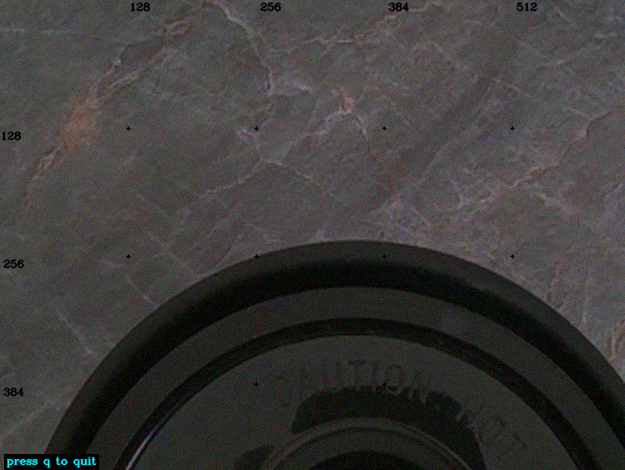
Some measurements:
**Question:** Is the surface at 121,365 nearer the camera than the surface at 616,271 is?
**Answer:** Yes

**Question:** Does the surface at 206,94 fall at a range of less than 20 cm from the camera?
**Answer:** No

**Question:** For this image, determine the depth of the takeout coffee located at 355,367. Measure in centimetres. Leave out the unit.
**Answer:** 8.9

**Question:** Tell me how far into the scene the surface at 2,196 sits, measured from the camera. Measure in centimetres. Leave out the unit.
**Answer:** 23.3

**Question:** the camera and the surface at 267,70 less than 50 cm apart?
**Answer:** Yes

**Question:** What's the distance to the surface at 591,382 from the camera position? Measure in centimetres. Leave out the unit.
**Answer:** 9.1

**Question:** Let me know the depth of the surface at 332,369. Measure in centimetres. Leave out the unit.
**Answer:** 8.9

